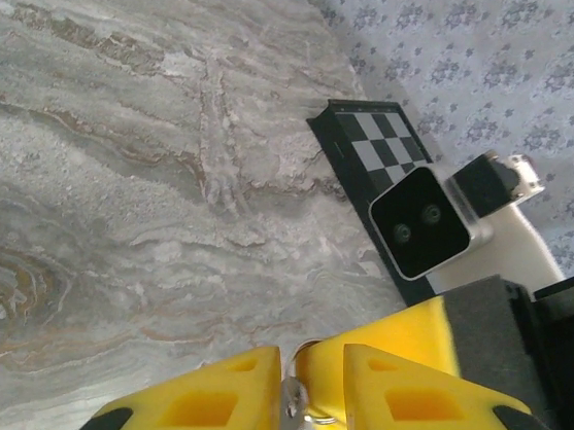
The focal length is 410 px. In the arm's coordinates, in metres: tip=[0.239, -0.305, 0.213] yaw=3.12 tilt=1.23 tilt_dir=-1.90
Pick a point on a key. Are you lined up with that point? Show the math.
Key: pixel (292, 405)
Where the gripper would land if lowered straight down: (284, 377)
Offset right in the picture ≈ 0.005 m
Offset up in the picture ≈ -0.006 m
Picture right, in the arm's axes = (cos(yaw), sin(yaw)) = (cos(3.12), sin(3.12)) = (-1.000, 0.022)
Picture up, in the arm's axes = (-sin(yaw), cos(yaw)) = (-0.022, -1.000)
Move = offset right · picture right + offset up · picture up = 0.005 · (-1.000, 0.022) + (-0.006) · (-0.022, -1.000) = (-0.005, 0.006) m
Target = tip + move = (0.239, -0.305) + (-0.005, 0.006) = (0.234, -0.299) m
Distance to move = √((-0.005)² + 0.006²) = 0.008 m
Lined up (within 0.02 m)? 0.008 < 0.02, so yes
